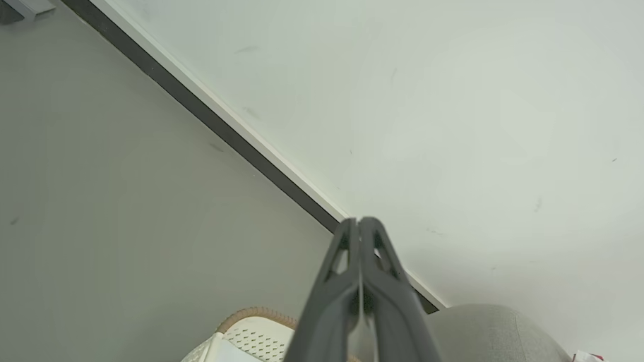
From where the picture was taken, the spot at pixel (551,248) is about 77.2 centimetres away.
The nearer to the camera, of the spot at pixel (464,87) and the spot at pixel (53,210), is the spot at pixel (53,210).
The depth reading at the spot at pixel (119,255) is 50.9 centimetres.
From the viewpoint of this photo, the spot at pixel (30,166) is 49.2 centimetres away.
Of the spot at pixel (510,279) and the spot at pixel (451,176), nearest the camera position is the spot at pixel (451,176).
